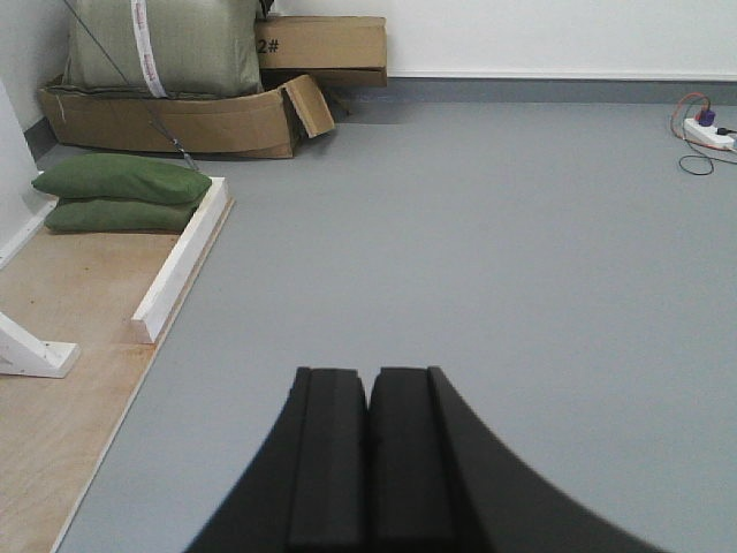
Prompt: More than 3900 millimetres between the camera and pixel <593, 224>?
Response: No.

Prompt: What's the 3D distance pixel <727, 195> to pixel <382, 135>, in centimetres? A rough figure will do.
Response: 121

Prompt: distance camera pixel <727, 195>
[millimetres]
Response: 1860

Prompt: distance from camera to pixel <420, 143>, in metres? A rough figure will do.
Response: 2.21

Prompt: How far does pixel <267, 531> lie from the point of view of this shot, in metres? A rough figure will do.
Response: 0.09

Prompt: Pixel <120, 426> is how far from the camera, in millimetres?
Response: 1179

